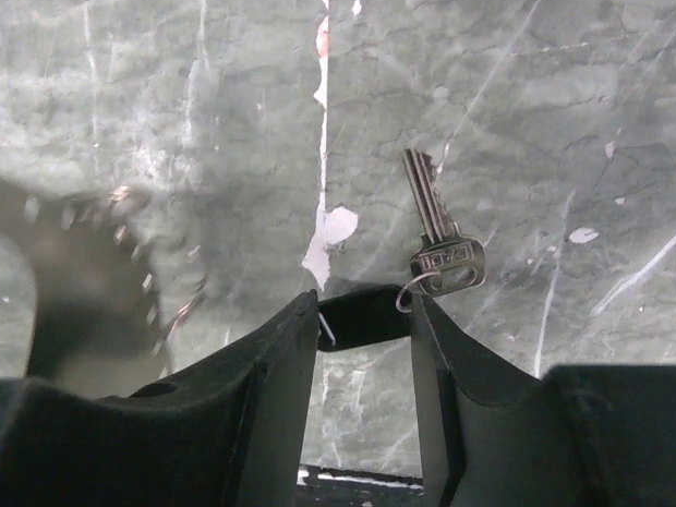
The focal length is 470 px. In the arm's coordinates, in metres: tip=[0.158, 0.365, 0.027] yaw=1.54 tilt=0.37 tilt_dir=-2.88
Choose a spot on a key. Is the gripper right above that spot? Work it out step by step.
Key: at (450, 255)
Going straight down, the gripper lands at: (372, 273)
Error right in the picture ≈ 0.027 m
Error up in the picture ≈ 0.009 m
Picture right, in the arm's axes = (cos(yaw), sin(yaw)) = (cos(1.54), sin(1.54)) = (0.031, 1.000)
Picture up, in the arm's axes = (-sin(yaw), cos(yaw)) = (-1.000, 0.031)
Move = error right × picture right + error up × picture up = 0.027 × (0.031, 1.000) + 0.009 × (-1.000, 0.031) = (-0.008, 0.027) m
New position = tip + move = (0.158, 0.365) + (-0.008, 0.027) = (0.150, 0.392) m
Distance to move = √((-0.008)² + 0.027²) = 0.028 m
Lined up (within 0.02 m)? 0.028 ≥ 0.02, so no
